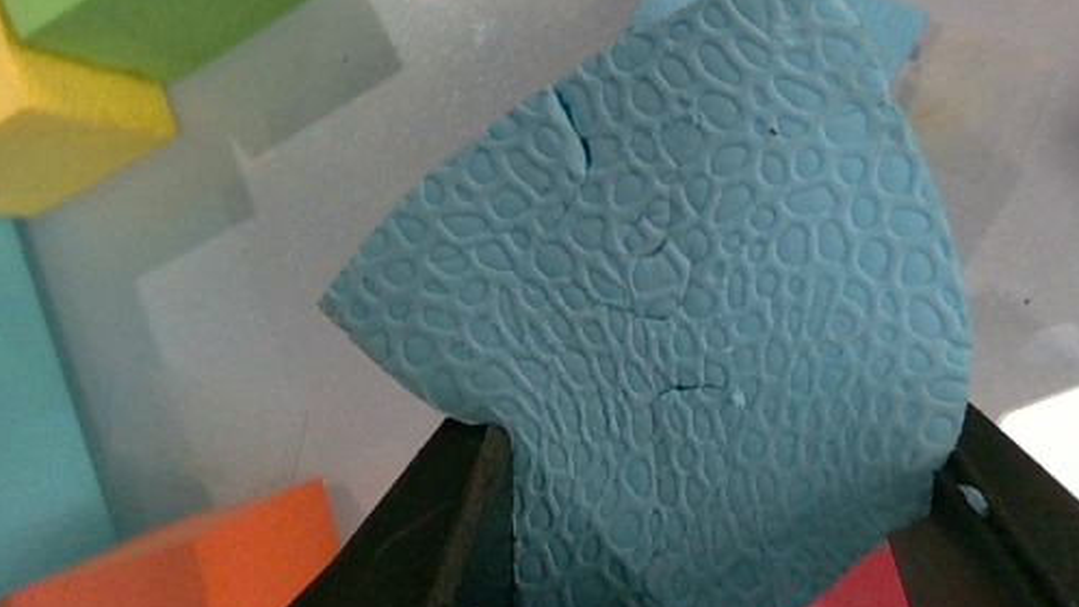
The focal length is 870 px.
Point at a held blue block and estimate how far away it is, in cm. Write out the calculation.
Location: (685, 339)
Edges: (548, 89), (837, 575)
Size in the image = √((837 − 548)² + (575 − 89)²) = 565 px
Real size ≈ 5.5 cm
Depth = focal length × real size / size in the image = 870 × 5.5 / 565 = 8.5 cm
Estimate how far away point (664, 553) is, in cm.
8.4
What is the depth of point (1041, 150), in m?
0.241
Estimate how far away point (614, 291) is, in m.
0.083
